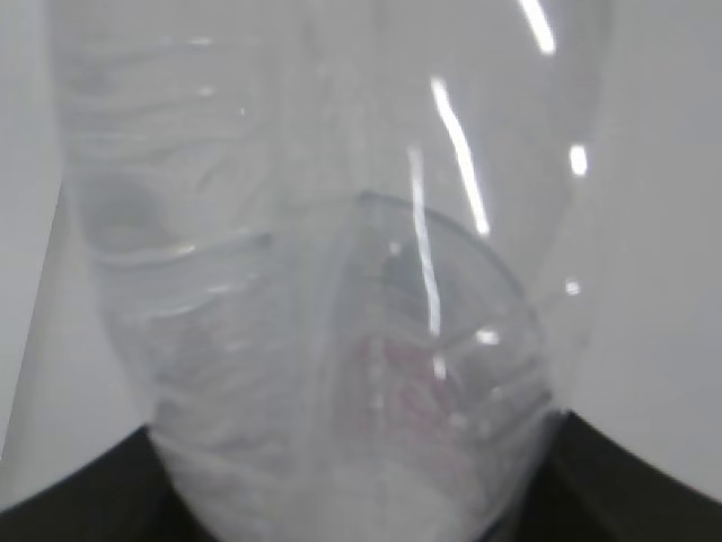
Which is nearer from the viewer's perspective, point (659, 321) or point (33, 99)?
point (659, 321)

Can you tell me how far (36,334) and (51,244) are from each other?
0.233ft

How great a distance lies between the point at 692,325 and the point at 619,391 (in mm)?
52

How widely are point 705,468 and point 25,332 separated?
1.475 feet

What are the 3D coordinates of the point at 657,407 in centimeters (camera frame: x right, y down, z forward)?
(15.8, 8.4, 30.1)

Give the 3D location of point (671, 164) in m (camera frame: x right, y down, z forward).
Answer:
(0.174, -0.049, 0.315)

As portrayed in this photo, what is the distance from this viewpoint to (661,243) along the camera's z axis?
0.311m

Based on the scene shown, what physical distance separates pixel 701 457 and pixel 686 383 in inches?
1.51

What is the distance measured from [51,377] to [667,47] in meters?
0.464

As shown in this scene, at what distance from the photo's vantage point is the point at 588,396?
31.2cm

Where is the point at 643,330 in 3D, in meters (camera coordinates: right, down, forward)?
(0.156, 0.044, 0.310)

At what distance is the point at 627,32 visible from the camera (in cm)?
33.0

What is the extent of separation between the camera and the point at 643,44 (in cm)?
32.6

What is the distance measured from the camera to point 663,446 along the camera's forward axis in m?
0.296

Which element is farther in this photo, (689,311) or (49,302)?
(49,302)

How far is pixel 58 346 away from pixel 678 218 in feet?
1.396

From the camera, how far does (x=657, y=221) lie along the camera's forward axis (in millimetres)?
313

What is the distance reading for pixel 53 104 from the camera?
43.0cm

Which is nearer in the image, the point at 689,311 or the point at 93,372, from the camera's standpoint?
the point at 689,311

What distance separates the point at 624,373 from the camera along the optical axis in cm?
31.0

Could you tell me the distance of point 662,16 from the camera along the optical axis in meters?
0.326
